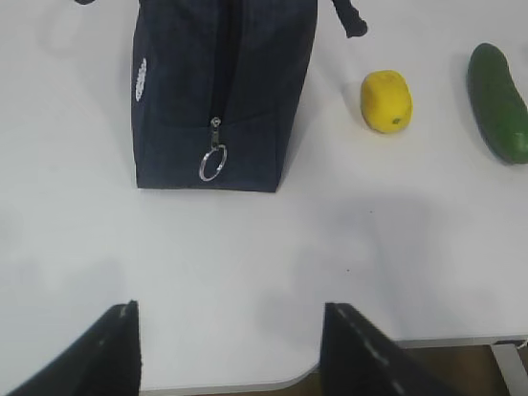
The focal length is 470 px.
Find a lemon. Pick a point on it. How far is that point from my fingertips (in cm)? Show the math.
Where the fingertips would meet: at (230, 337), depth ~ 12.0 cm
Lemon: at (387, 99), depth ~ 46.4 cm
Ahead = object depth - fingertip depth = 46.4 - 12.0 = 34.4 cm
Right of the fingertips ~ 16.0 cm
Down from the fingertips ~ -14.4 cm
Distance = sqrt(ahead**2 + right**2 + down**2) = sqrt(34.4**2 + 16.0**2 + (-14.4)**2) = 40.6 cm
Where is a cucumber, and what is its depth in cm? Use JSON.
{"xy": [498, 91], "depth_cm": 48.4}
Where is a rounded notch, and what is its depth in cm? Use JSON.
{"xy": [298, 376], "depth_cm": 34.3}
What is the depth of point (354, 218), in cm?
42.2
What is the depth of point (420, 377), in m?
0.08
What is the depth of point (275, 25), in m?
0.30
